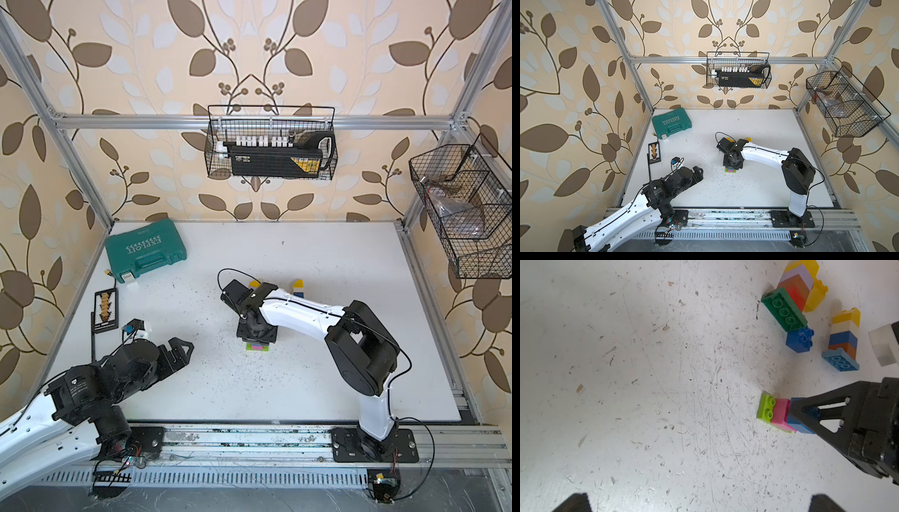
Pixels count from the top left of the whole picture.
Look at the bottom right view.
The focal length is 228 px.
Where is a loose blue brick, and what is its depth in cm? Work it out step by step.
Location: (799, 339)
Opposite edges: (786, 338), (812, 341)
Span in pixels = sqrt((812 - 786)**2 + (341 - 338)**2) = 26 px
Physical span ~ 3.6 cm
Distance = focal length * physical span / span in pixels = 228 * 3.6 / 26 = 31.6 cm
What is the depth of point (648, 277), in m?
0.22
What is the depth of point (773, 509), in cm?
29.9
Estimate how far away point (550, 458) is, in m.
0.17
